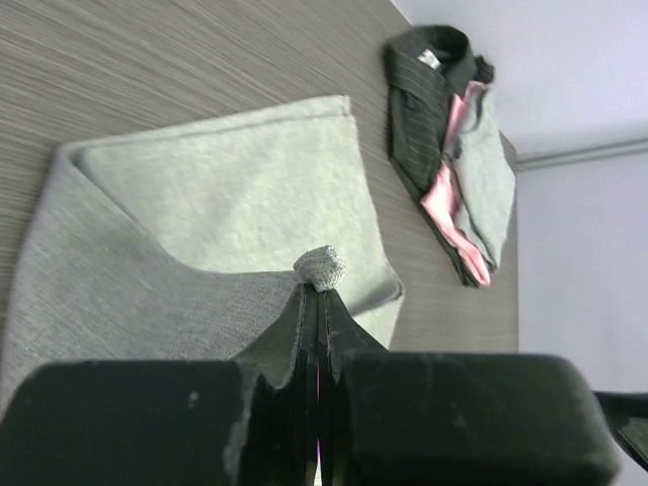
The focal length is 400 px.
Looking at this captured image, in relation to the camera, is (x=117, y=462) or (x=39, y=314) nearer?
(x=117, y=462)

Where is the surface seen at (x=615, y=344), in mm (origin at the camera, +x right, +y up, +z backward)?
(557, -191, -754)

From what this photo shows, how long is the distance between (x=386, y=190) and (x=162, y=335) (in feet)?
1.081

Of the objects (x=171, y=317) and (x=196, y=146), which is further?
(x=196, y=146)

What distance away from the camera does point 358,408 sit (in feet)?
0.105

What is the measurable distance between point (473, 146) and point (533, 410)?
1.827 ft

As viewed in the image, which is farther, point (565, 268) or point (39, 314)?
point (565, 268)

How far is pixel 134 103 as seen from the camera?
237 millimetres

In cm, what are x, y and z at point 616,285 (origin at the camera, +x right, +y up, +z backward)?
(57.1, -7.8, -77.1)

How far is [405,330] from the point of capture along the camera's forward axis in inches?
18.44

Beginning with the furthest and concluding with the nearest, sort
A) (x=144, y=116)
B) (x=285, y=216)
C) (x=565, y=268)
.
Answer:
(x=565, y=268)
(x=285, y=216)
(x=144, y=116)

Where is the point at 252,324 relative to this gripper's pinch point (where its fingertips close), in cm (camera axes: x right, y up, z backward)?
(-2.6, -1.4, -1.2)

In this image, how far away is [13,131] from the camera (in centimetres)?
19.1

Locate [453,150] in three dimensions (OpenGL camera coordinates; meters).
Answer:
(0.164, 0.121, -0.508)

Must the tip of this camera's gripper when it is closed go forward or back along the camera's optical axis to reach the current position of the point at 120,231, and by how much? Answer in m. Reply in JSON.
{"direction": "forward", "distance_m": 0.065}

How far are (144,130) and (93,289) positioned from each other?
4.07 inches

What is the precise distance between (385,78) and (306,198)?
215 millimetres

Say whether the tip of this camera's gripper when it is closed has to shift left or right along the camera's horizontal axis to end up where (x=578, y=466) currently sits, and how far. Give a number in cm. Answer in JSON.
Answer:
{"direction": "right", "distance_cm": 2.2}

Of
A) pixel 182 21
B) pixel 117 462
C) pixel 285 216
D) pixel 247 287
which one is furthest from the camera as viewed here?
pixel 285 216

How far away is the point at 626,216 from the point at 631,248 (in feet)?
0.218

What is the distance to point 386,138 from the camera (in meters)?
0.461

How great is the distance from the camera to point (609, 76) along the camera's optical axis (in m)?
0.602

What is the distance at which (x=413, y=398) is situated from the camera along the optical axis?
0.104 feet

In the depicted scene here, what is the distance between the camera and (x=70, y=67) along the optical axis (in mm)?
212

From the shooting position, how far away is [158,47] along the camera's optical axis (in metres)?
0.251

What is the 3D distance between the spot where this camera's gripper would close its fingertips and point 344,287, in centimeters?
23.4

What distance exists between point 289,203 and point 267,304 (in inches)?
7.03
